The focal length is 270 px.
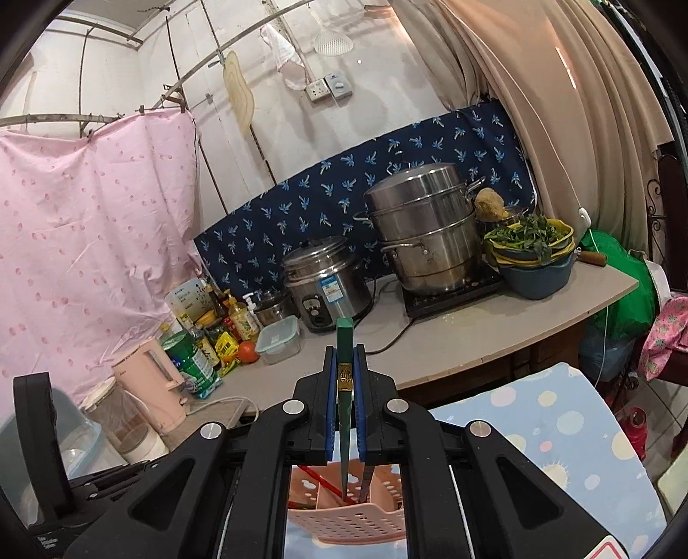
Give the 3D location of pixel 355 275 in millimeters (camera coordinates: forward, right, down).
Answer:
(828, 29, -42)

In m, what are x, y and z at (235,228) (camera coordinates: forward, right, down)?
(1.054, -0.471, -0.257)

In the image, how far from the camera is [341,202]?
0.960 m

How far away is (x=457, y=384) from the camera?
1.873ft

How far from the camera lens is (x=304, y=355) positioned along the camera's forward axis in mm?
762

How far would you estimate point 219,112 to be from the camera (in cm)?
95.9

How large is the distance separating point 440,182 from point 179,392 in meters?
0.902

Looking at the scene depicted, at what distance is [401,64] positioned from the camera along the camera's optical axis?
82.0 cm

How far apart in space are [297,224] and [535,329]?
879 mm

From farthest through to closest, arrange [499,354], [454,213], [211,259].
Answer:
[211,259] > [454,213] > [499,354]

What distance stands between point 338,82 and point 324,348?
102.5 centimetres

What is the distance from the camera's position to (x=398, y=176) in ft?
1.964

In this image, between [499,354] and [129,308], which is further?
[129,308]

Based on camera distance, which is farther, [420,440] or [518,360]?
[518,360]

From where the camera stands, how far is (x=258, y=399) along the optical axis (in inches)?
24.81

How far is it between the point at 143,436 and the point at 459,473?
73.6 cm

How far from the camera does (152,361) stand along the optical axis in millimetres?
562
